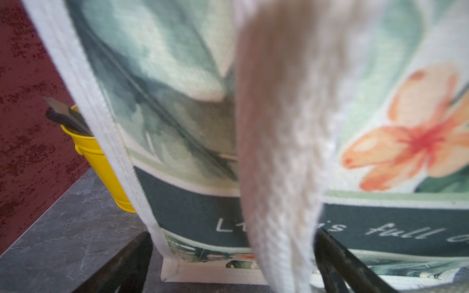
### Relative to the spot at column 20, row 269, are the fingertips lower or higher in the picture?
higher

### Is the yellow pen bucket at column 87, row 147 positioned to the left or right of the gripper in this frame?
left

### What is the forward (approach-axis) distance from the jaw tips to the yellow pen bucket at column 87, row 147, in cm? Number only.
6.8

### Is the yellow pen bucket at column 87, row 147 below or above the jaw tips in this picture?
above

